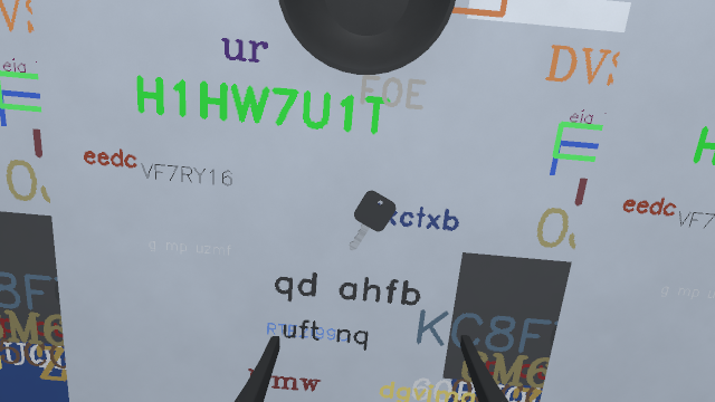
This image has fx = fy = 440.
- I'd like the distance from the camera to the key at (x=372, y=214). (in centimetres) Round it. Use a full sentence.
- Measured from the camera, the key at (x=372, y=214) is 33 cm away.
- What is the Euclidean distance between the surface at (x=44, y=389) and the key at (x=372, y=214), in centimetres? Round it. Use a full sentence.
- The straight-line distance between the surface at (x=44, y=389) and the key at (x=372, y=214) is 32 cm.
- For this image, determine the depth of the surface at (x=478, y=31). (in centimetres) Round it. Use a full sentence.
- From the lens, the surface at (x=478, y=31) is about 30 cm away.
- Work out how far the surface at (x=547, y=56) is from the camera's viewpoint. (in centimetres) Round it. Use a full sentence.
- Relative to the camera, the surface at (x=547, y=56) sits at a depth of 30 cm.
